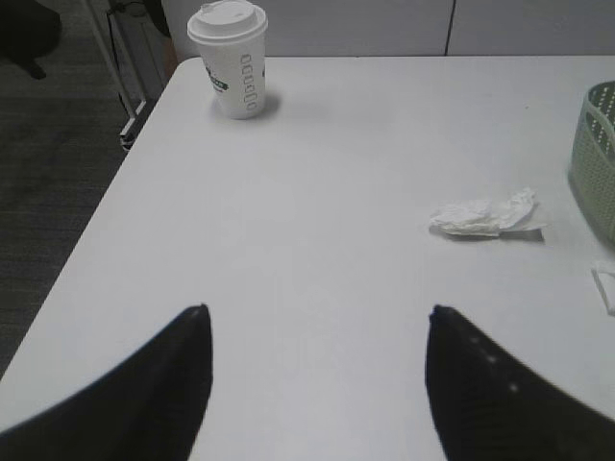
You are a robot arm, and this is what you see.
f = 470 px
(1) remaining fingertip advance to the basket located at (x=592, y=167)? Roughly is fine.
Solution: 0.31 m ahead.
(2) Need the left-right offset of the basket wrt the fingertips. Roughly is fine.
Solution: Something like 0.25 m right.
